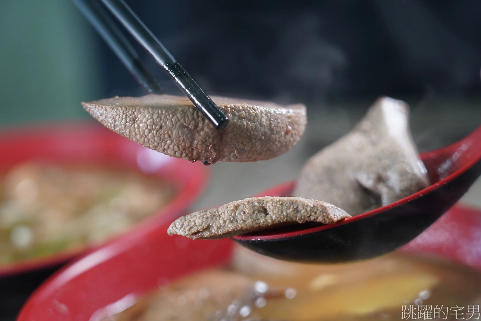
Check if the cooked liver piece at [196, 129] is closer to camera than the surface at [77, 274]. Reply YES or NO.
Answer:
YES
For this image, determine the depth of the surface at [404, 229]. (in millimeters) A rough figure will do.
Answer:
Roughly 162 millimetres.
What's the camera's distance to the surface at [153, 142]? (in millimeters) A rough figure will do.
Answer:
It's 141 millimetres away.
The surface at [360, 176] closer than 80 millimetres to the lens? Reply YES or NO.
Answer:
NO
